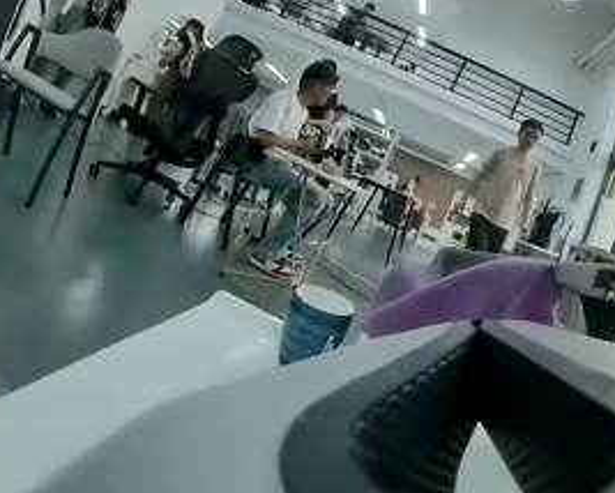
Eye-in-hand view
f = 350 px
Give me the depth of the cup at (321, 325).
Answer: 0.41 m
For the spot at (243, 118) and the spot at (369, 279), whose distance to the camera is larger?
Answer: the spot at (369, 279)
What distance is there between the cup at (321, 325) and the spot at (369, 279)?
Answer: 2.50 m
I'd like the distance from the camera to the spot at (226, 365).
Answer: 0.41 m
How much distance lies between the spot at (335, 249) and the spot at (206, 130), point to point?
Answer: 1.62 m
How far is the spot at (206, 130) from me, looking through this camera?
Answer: 2.26 m
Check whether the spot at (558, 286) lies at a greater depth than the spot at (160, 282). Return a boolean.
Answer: false
